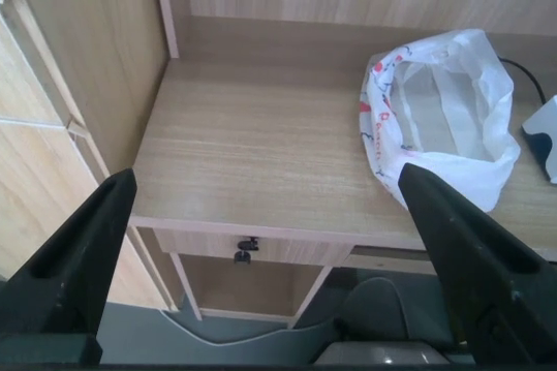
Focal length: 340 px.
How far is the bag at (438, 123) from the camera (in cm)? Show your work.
True size: about 22.5 cm
Edge pixels: (361, 131), (510, 117)
Size in the image = sqrt((510 - 361)^2 + (131 - 117)^2) = 150 px
Distance from the camera = focal length * true size / size in the image = 340 * 22.5 / 150 = 51.0 cm
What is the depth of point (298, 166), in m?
0.483
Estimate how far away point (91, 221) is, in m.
0.101
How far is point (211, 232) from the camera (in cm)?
44.5
